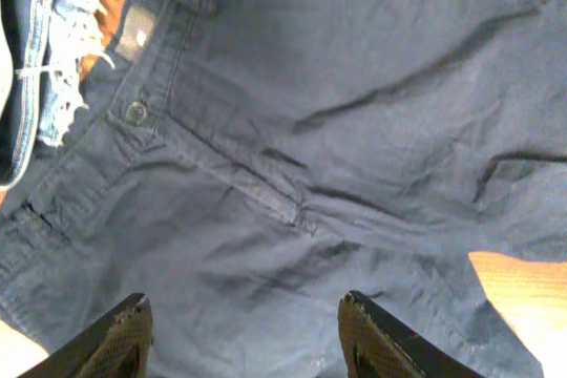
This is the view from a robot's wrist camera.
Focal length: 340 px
sideways alignment to the navy fabric at <344, 148>	right: 8.9 cm
the navy fabric at <344, 148> ahead of fingertips along the gripper's axis	22.1 cm
required vertical fingertip shift to the button at <137, 111>, wrist frame	up: 0.7 cm
L/R of the button at <137, 111> w.r.t. gripper	left
the button at <137, 111> offset from fingertips along pointing direction	20.3 cm
